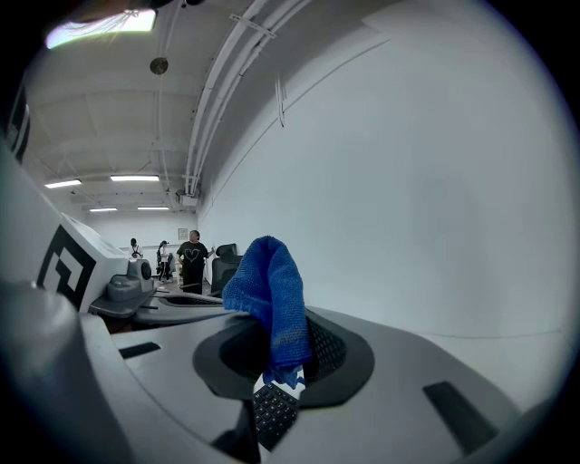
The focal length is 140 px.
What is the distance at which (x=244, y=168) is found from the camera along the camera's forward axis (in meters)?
1.347

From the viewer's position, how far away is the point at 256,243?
0.108 meters

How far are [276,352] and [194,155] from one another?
2.696 metres

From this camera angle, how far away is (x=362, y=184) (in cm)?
49.7

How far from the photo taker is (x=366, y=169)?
477 millimetres

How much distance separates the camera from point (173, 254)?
4.068 meters

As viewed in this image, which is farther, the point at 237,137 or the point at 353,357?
the point at 237,137

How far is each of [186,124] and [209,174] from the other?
116.2cm

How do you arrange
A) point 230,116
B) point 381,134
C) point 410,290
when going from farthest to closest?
point 230,116
point 381,134
point 410,290

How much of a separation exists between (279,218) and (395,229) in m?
0.682

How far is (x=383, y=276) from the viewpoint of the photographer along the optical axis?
1.466 feet

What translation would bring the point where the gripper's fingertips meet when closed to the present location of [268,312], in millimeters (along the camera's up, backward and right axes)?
(3, 22, -6)

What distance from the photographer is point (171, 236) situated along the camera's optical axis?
4.123 meters

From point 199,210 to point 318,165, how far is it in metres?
4.381

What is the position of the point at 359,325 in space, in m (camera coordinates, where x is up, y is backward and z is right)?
(-0.050, -0.064, 0.040)

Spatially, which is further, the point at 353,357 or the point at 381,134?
the point at 381,134

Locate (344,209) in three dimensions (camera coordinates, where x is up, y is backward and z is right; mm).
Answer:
(119, -568, 248)

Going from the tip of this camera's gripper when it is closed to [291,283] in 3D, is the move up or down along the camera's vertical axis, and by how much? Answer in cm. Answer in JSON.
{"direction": "up", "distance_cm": 2.1}

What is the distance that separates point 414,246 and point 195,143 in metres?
2.536

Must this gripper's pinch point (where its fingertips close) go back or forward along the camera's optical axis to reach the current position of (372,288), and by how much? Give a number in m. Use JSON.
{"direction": "forward", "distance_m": 0.372}

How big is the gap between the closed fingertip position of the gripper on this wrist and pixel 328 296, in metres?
0.633

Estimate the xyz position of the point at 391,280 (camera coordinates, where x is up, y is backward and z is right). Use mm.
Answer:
(-160, -424, 380)

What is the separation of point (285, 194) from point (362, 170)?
492 mm

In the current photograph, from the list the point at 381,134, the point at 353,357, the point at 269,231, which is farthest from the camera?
the point at 269,231

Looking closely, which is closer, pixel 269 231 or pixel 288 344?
pixel 288 344

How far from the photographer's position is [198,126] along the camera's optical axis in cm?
124.8

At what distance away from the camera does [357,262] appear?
0.534 meters
